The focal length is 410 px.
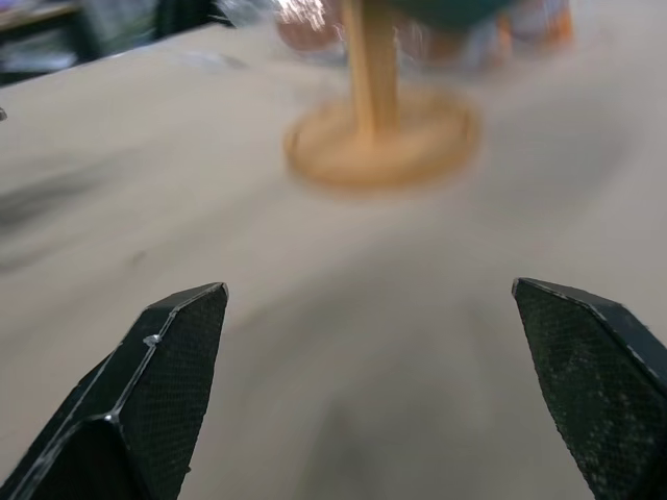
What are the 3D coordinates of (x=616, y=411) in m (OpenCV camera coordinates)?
(0.046, 0.026, 0.065)

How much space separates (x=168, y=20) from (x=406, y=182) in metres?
0.90

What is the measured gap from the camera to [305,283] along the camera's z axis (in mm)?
169

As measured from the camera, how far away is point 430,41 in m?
0.31

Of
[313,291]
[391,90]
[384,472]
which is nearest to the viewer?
[384,472]

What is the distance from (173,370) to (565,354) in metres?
0.07

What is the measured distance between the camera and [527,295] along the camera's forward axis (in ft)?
0.31

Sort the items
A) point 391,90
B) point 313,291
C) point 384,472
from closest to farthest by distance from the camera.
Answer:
1. point 384,472
2. point 313,291
3. point 391,90

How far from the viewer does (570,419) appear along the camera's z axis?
77 mm

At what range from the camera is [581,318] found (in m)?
0.07

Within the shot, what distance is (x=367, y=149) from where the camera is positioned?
0.760 feet

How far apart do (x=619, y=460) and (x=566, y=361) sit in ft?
0.06

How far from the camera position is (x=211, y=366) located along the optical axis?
8.9cm

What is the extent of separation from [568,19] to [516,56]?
57 millimetres

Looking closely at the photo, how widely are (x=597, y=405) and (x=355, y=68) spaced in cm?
19.5

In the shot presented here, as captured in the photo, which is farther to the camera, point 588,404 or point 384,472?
point 384,472

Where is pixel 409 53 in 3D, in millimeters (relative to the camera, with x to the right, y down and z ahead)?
(66, -160, 333)

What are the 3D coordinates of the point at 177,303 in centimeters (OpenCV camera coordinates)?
(-2.9, 1.0, 7.8)

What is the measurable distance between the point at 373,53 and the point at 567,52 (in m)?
0.20

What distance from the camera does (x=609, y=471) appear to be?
6.7 cm

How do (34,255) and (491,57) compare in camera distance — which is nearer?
(34,255)

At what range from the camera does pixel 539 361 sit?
0.293ft

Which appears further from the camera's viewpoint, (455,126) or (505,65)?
(505,65)
